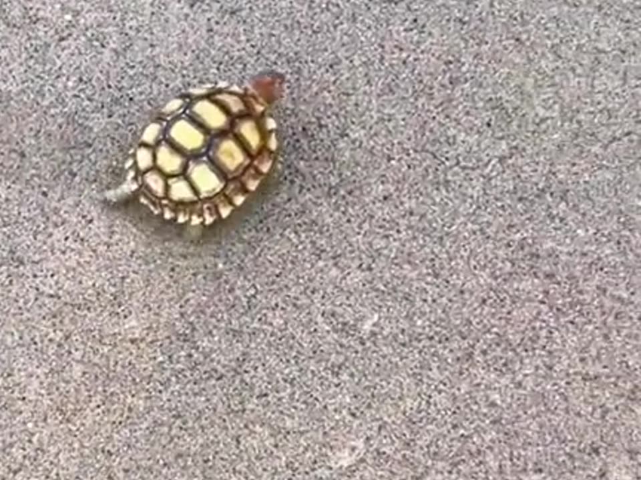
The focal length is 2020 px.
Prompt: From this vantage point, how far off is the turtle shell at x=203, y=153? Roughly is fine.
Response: Roughly 691 mm from the viewpoint.

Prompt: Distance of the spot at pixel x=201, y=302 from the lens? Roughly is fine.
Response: 713 mm.

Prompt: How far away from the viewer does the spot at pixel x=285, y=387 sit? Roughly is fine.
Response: About 707 mm.

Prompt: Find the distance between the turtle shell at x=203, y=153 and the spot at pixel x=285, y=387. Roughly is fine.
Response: 88 mm

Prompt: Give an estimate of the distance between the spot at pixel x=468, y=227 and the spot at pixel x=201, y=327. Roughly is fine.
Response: They're about 101 mm apart.

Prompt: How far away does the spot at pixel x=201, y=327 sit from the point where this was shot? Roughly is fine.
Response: Looks like 711 mm.

